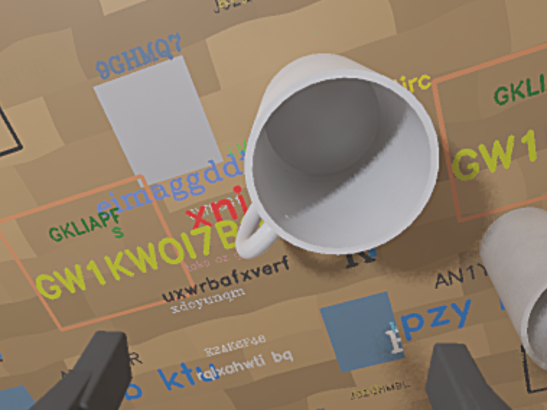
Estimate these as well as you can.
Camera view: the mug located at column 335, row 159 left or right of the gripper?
right

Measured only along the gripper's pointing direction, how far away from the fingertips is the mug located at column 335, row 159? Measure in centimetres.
17.8

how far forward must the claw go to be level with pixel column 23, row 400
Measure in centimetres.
18.0

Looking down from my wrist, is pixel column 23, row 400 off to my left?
yes

